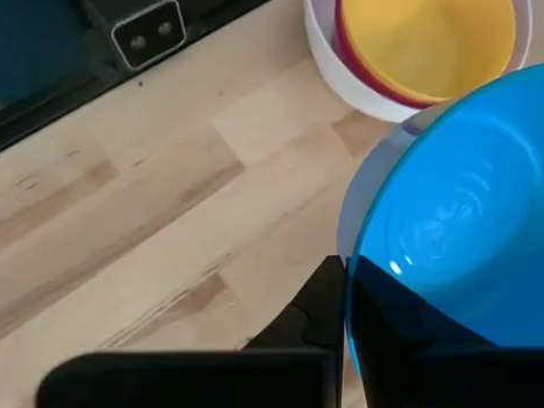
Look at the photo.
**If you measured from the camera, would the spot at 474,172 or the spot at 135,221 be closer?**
The spot at 474,172

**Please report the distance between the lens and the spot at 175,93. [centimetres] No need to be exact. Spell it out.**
Twenty-seven centimetres

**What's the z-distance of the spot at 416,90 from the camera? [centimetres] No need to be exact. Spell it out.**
Twenty-six centimetres

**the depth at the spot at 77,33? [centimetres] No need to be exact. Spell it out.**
Twenty-six centimetres

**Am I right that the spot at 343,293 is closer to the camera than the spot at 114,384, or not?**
No

